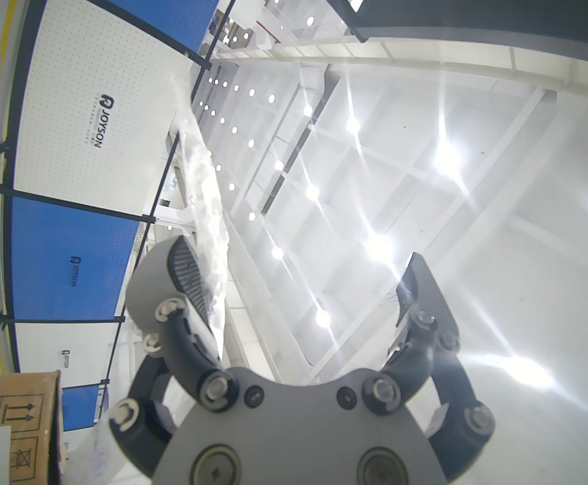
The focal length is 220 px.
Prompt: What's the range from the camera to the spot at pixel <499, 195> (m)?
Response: It's 3.81 m away.

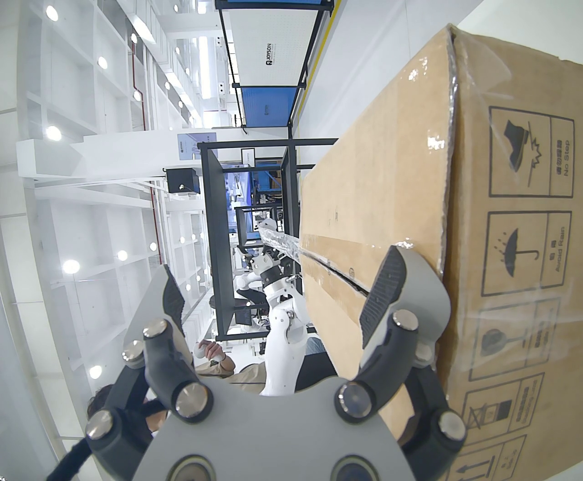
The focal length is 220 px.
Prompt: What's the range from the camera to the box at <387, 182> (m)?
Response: It's 0.12 m away.

